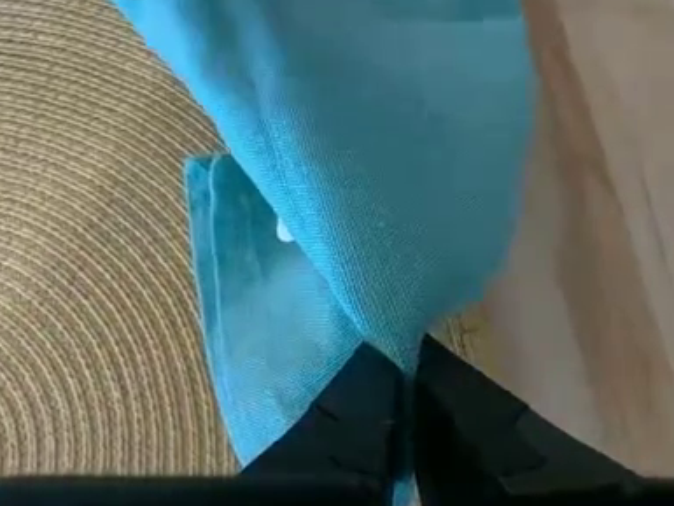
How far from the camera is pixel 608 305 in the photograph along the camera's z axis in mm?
186

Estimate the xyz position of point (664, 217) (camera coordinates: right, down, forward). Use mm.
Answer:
(113, -12, 193)

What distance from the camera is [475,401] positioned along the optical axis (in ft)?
0.24

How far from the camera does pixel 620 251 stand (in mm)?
190

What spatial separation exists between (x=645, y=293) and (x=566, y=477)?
0.509 ft

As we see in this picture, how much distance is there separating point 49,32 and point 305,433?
194 millimetres

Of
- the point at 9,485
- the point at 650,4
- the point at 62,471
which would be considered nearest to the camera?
the point at 9,485

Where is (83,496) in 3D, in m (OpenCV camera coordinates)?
(-0.015, 0.015, 0.034)

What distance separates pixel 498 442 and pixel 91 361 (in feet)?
0.49

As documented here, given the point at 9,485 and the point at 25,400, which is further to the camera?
the point at 25,400

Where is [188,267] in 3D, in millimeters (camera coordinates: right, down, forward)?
(-48, 5, 184)

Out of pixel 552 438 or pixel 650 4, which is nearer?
pixel 552 438

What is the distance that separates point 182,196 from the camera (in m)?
0.19

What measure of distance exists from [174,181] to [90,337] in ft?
0.19

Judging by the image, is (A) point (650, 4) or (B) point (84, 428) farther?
(A) point (650, 4)

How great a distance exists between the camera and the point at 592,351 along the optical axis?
7.20 inches

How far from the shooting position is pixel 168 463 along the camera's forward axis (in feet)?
0.56

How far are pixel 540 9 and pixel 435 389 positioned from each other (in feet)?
0.59

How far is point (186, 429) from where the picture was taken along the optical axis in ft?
0.57

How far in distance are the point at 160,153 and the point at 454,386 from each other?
0.15 m

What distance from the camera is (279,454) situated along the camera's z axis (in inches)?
2.39

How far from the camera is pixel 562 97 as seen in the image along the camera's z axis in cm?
20.2

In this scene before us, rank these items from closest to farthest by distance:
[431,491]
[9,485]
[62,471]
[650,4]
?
[9,485] < [431,491] < [62,471] < [650,4]
